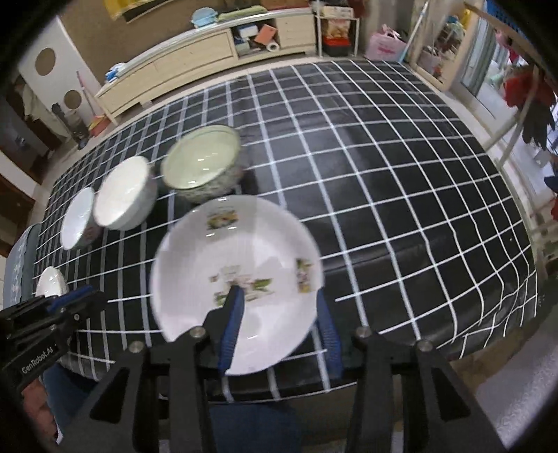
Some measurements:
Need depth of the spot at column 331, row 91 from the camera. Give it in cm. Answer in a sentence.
The spot at column 331, row 91 sits 33.1 centimetres from the camera.
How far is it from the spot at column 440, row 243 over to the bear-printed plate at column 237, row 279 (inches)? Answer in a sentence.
The estimated distance from the bear-printed plate at column 237, row 279 to the spot at column 440, row 243 is 9.8 inches.
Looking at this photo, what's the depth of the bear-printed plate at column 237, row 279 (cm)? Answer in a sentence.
The bear-printed plate at column 237, row 279 has a depth from the camera of 22.4 centimetres.
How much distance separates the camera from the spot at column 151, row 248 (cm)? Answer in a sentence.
Along the camera's viewing axis, the spot at column 151, row 248 is 26.1 centimetres out.
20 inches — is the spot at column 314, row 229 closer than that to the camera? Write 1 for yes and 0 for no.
1
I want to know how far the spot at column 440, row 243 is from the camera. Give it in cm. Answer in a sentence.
The z-distance from the camera to the spot at column 440, row 243 is 20.9 centimetres.
